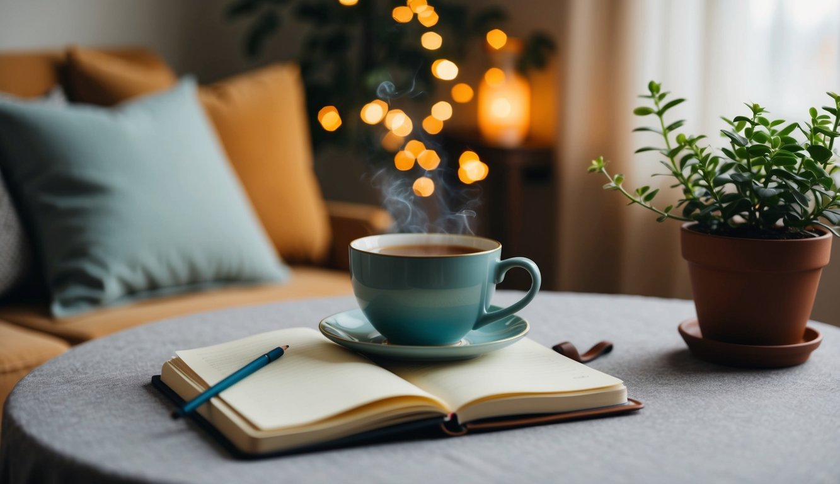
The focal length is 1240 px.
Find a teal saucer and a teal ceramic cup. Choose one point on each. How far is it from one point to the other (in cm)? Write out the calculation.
Teal saucer: pixel (377, 345), depth ≈ 90.0 cm
Teal ceramic cup: pixel (431, 286), depth ≈ 89.9 cm
Gap in the image plane ≈ 5.8 cm
Depth gap = 90.0 − 89.9 = 0.1 cm
Straight-line distance = √(gap in the image plane² + depth gap²) = √(5.8² + 0.1²) = 5.8 cm
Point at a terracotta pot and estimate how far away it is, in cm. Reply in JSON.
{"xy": [753, 285], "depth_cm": 95.0}
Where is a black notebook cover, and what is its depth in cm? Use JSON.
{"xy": [411, 428], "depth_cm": 80.4}
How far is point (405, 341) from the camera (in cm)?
92.5
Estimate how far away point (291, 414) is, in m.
0.797
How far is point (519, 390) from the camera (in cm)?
83.7
